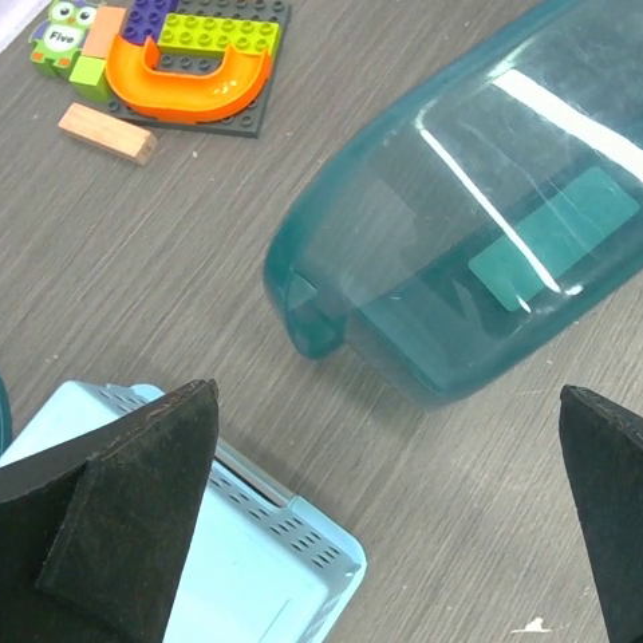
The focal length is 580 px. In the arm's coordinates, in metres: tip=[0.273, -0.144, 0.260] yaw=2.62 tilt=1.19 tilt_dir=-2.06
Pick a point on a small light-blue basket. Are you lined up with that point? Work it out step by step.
Small light-blue basket: pixel (272, 576)
Where the gripper would land, going straight down: (421, 466)
Error right in the picture ~ -0.071 m
Error up in the picture ~ -0.061 m
Picture right, in the arm's axes = (cos(yaw), sin(yaw)) = (cos(2.62), sin(2.62)) = (-0.867, 0.498)
Picture up, in the arm's axes = (-sin(yaw), cos(yaw)) = (-0.498, -0.867)
Move = error right * picture right + error up * picture up = -0.071 * (-0.867, 0.498) + (-0.061) * (-0.498, -0.867) = (0.092, 0.018) m
New position = tip + move = (0.273, -0.144) + (0.092, 0.018) = (0.365, -0.126) m
Distance to move = sqrt(0.092**2 + 0.018**2) = 0.094 m
Lined up (within 0.02 m)? 0.094 >= 0.02, so no
